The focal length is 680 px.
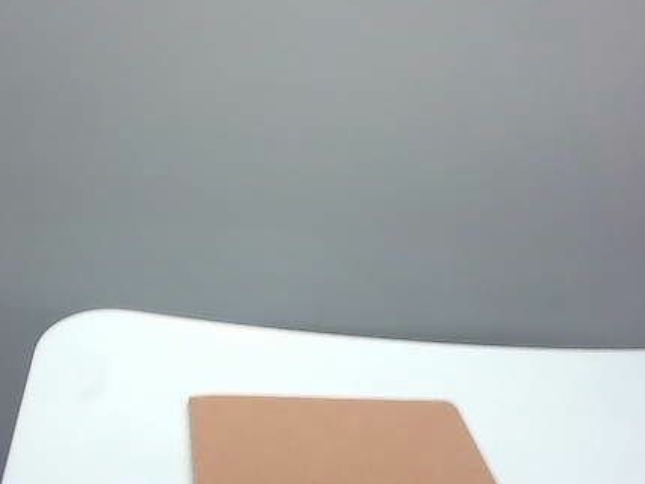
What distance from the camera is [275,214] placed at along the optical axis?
853 mm

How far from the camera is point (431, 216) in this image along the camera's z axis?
89.0 cm

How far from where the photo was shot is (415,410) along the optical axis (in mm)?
453

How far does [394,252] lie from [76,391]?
1.835ft

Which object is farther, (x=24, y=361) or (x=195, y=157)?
(x=24, y=361)

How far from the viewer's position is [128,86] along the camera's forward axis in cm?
74.3

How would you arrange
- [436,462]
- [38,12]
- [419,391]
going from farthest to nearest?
[38,12] > [419,391] > [436,462]

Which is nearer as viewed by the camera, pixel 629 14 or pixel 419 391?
pixel 419 391

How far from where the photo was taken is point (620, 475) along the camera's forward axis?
44.3cm

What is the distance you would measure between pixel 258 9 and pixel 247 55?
48 millimetres

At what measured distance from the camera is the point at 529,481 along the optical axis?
1.388ft

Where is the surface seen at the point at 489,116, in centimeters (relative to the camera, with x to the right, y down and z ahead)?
(19.6, -14.8, 83.1)

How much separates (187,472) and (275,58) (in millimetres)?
502

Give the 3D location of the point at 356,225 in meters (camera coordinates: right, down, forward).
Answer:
(0.043, -0.021, 0.879)

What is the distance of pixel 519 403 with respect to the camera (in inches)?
19.20

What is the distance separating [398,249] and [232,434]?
538mm

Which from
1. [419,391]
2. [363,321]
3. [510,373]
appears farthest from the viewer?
[363,321]

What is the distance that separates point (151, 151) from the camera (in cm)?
78.4

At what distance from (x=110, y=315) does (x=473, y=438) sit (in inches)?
10.37

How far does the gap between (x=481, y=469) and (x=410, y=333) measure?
0.566 m

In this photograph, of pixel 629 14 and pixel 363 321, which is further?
pixel 363 321

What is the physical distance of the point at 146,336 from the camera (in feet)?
1.550

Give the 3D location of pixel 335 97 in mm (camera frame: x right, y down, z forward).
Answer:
(14, -165, 787)
